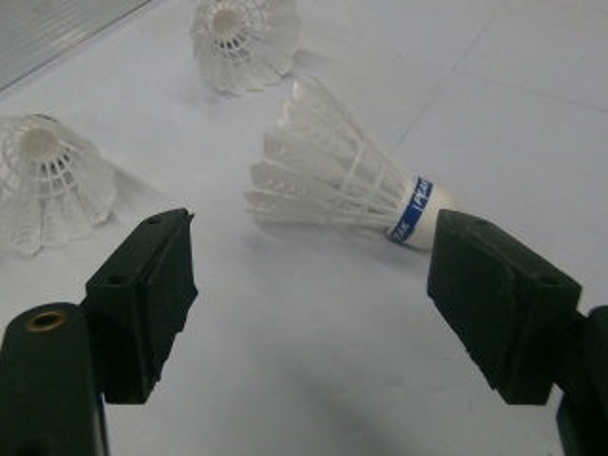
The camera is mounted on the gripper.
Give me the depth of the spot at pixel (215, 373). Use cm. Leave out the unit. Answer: 14.6
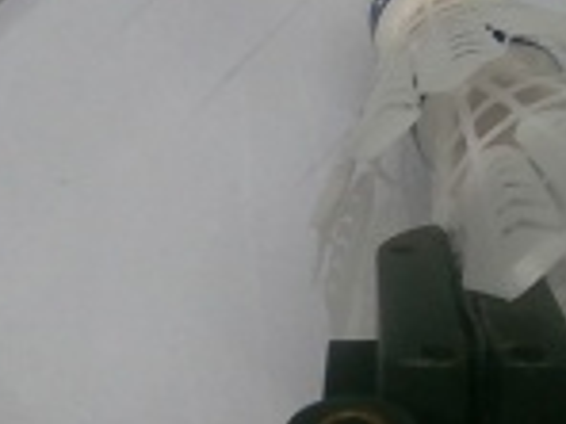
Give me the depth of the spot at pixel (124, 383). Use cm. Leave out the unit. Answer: 15.7
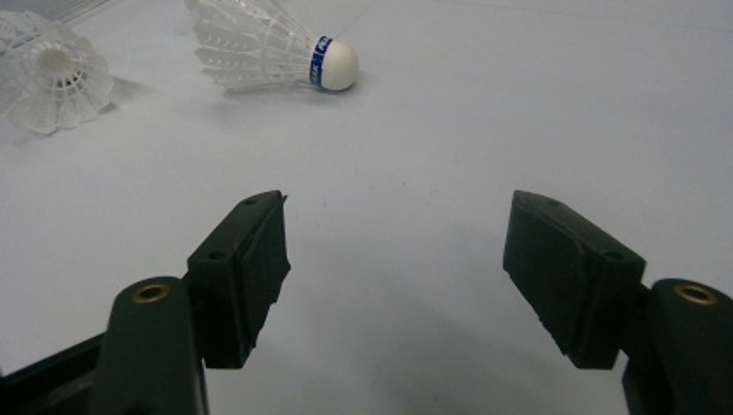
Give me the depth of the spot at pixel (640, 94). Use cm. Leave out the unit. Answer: 18.6
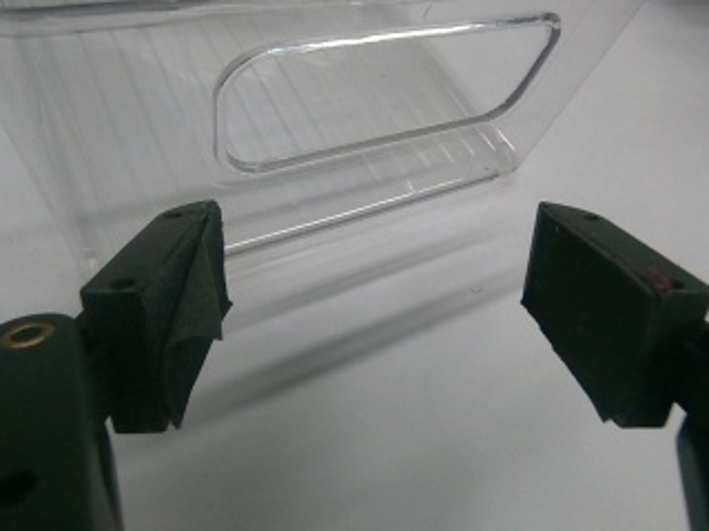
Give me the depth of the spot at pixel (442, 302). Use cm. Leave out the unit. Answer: 15.0
